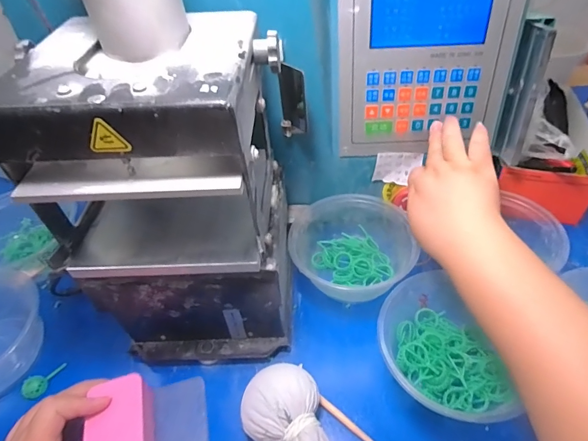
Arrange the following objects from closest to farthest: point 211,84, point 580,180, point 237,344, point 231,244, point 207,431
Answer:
1. point 211,84
2. point 231,244
3. point 207,431
4. point 237,344
5. point 580,180

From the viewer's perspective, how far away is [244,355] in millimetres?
373

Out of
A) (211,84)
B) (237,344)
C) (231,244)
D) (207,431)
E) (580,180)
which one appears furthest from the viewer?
(580,180)

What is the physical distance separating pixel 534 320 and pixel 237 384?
26.1 centimetres

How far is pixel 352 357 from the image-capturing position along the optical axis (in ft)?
1.204

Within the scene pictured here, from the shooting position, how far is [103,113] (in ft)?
0.683

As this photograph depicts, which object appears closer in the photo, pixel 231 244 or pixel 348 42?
pixel 231 244

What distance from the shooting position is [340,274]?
42.8cm

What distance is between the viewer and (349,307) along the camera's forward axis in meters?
0.413

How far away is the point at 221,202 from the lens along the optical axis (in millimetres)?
315

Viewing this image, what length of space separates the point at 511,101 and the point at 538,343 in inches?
10.97

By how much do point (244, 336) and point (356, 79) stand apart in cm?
27.1

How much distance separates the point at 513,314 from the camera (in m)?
0.241

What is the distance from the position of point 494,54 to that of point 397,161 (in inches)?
5.28

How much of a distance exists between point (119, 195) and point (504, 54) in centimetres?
35.0

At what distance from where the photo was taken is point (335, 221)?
46.8cm

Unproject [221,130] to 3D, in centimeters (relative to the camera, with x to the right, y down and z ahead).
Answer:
(-3.8, -4.8, 21.1)

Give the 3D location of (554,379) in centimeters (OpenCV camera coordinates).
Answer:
(15.5, 9.4, 21.8)

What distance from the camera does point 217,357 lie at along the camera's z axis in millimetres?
376

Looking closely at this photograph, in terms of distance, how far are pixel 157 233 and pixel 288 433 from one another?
18.6 cm

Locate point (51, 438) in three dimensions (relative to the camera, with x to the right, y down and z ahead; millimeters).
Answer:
(-178, 161, 293)

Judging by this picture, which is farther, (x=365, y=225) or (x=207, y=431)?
(x=365, y=225)

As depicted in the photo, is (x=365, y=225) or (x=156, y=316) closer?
(x=156, y=316)
